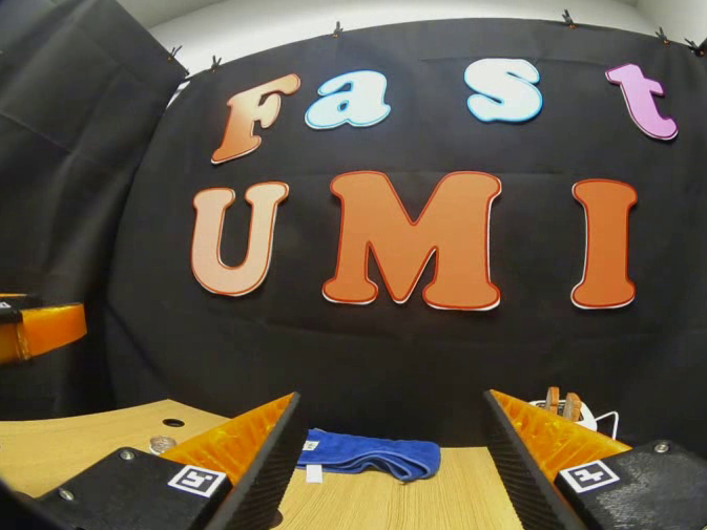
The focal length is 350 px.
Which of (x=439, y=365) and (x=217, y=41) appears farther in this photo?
(x=217, y=41)

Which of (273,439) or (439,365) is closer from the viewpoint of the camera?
(273,439)

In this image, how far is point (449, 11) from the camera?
0.741 m

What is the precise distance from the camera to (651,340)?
42.9 cm

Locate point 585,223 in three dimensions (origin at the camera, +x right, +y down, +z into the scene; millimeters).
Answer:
(421, -83, 500)

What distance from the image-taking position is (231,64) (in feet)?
3.014

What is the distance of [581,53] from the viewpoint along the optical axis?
53.4cm

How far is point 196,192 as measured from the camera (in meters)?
0.815

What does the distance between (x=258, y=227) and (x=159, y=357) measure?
1.647ft

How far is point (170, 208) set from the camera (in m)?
0.833

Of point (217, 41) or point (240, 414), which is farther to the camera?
point (217, 41)

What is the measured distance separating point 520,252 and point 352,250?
31.7cm

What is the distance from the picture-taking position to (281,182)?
2.403ft

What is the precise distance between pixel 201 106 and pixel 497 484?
4.419 ft

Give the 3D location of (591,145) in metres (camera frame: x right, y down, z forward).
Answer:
(0.475, -0.271, 0.507)

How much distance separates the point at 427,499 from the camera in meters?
0.401

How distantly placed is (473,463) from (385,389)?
250 mm

